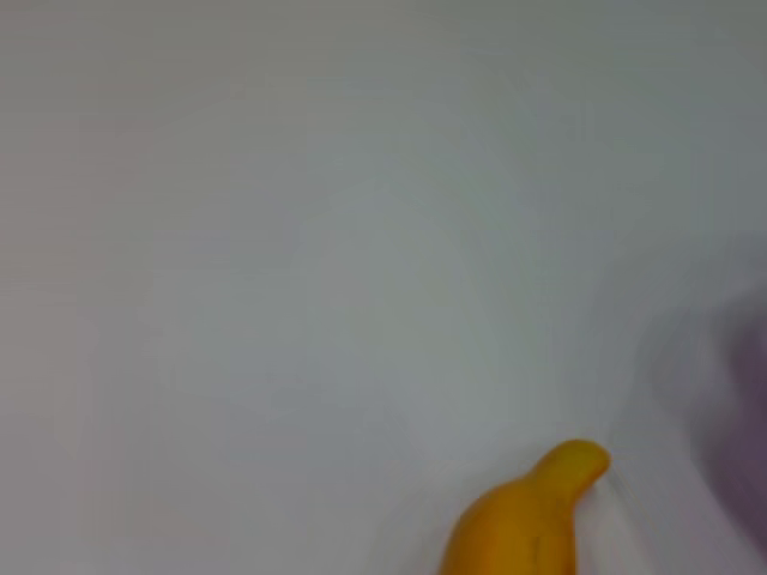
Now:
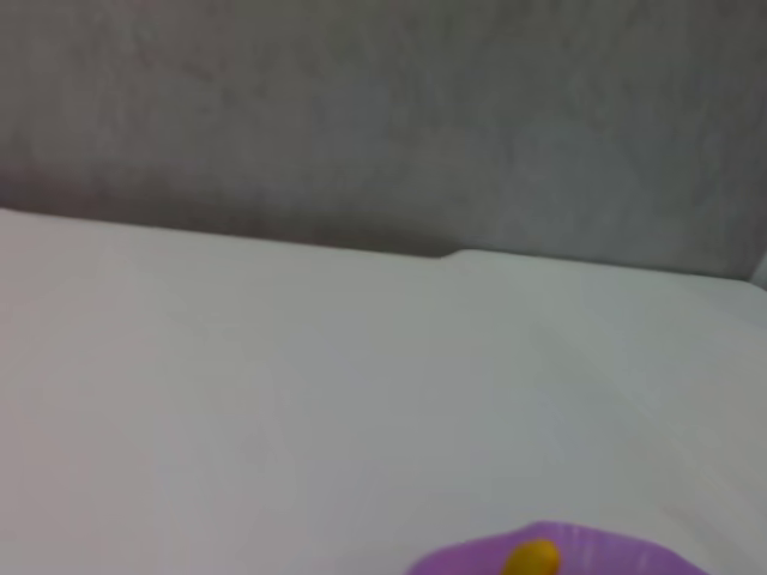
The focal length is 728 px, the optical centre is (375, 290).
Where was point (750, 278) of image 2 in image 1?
out of view
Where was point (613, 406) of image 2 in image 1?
out of view
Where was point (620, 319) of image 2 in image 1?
out of view
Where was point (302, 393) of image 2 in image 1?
[628, 128]
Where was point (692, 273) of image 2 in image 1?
out of view
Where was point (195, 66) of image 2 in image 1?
out of view
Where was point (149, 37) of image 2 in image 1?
out of view
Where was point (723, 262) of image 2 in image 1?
out of view
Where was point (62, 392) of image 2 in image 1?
[420, 139]
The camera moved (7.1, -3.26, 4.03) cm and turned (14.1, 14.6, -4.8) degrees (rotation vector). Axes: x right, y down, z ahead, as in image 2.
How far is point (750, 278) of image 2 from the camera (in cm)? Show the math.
Match in image 1: out of view, so can't triangulate
Depth ≈ 83.7 cm
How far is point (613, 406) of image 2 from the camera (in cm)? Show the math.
Match in image 1: out of view, so can't triangulate
Depth ≈ 47.3 cm
